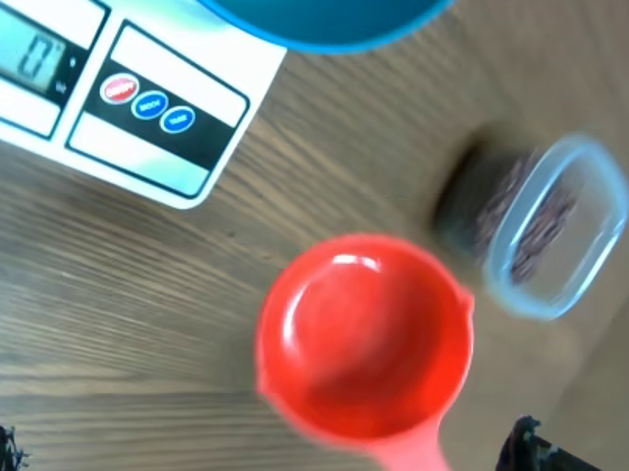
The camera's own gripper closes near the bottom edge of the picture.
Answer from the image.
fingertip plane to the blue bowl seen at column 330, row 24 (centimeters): 11
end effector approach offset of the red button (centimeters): 15
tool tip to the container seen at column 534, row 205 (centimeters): 29
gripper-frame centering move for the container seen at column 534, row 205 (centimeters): 17 right; 3 down
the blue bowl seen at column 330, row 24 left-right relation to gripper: right
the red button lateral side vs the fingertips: left
